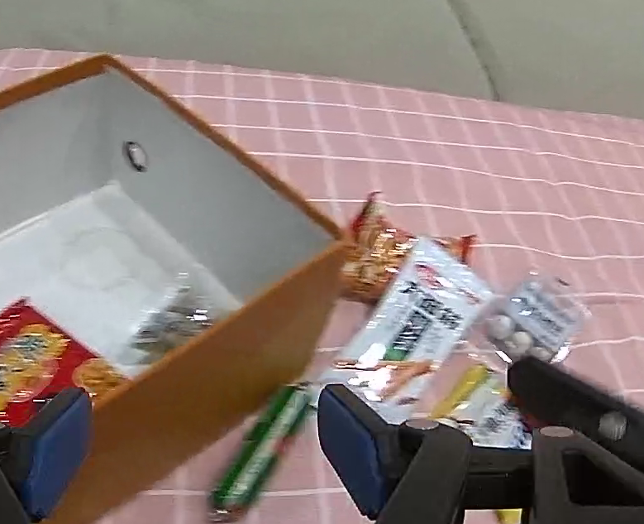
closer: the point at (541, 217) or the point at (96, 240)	the point at (96, 240)
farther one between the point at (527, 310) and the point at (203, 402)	the point at (527, 310)
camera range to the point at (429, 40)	29.1 in
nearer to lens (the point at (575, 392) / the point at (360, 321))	the point at (575, 392)
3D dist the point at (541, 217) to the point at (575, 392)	16.2 in
